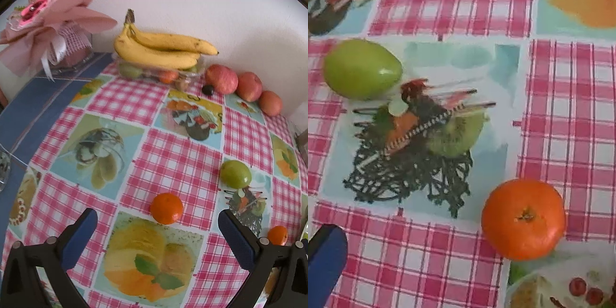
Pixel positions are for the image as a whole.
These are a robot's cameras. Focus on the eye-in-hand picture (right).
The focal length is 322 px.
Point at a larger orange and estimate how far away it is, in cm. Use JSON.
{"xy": [523, 219], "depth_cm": 13.3}
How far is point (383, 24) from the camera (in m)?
0.228
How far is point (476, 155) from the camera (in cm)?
18.0
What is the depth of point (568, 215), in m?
0.161
